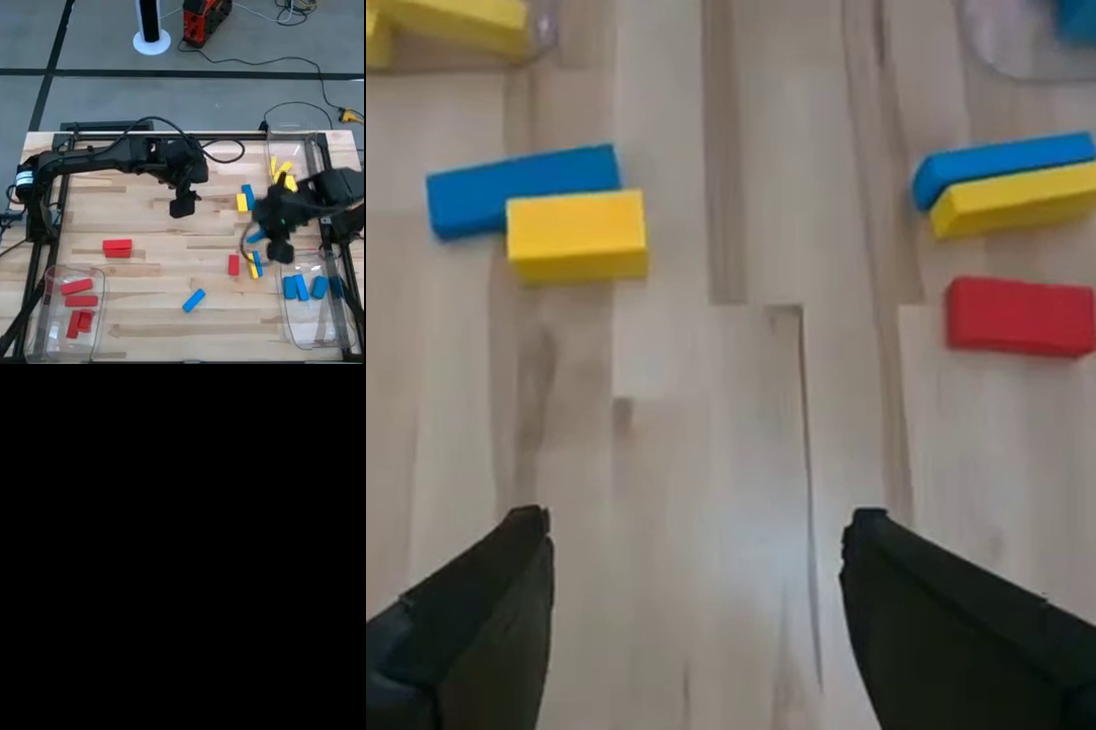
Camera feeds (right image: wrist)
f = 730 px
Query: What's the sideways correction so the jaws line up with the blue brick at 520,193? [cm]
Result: It's 6.4 centimetres left.
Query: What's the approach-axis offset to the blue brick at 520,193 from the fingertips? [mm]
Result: Something like 258 millimetres.
